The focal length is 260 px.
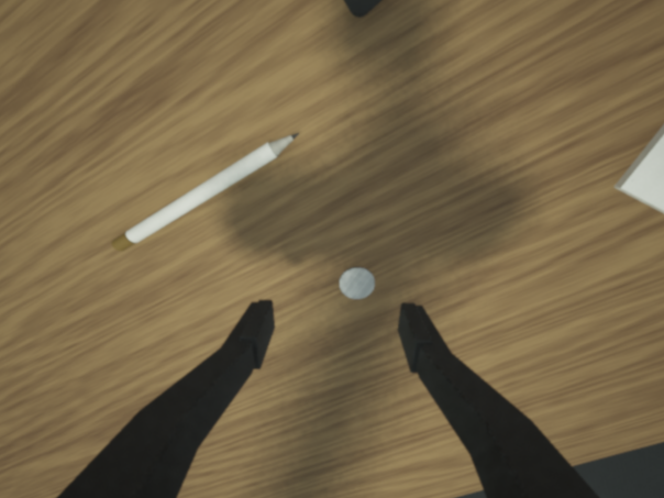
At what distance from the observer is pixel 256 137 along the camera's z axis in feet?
0.443

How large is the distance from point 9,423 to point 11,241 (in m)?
0.174

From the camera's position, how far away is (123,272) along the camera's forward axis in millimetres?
164

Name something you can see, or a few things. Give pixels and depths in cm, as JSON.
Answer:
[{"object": "coin", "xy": [356, 283], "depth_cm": 15.9}, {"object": "pen", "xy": [202, 192], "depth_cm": 13.8}]

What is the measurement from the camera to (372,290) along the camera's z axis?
0.161 meters

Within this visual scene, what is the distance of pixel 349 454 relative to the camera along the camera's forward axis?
217mm

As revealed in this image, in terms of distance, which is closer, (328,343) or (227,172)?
(227,172)

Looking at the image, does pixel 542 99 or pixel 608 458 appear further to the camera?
pixel 608 458

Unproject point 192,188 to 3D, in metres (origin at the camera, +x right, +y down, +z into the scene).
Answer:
(-0.077, -0.033, 0.145)

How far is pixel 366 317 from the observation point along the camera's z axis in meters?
0.170

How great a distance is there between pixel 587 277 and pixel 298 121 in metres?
0.191

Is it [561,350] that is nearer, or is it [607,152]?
[607,152]

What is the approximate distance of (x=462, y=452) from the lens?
212 mm

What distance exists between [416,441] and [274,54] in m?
0.278

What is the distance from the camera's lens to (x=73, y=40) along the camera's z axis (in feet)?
0.405

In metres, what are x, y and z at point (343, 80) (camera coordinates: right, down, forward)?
(0.005, -0.080, 0.125)

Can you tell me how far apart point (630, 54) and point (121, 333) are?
32.2 cm

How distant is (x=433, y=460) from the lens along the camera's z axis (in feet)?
0.711
